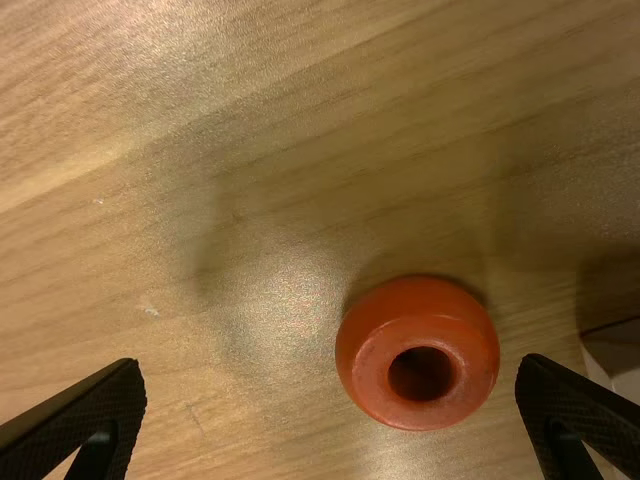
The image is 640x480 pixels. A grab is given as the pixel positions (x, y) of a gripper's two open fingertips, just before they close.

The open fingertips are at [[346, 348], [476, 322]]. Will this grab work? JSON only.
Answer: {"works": false, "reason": "too_narrow"}

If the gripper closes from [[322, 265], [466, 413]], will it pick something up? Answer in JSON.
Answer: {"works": true}

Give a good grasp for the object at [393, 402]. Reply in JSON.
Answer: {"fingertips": [[300, 359], [528, 310]]}

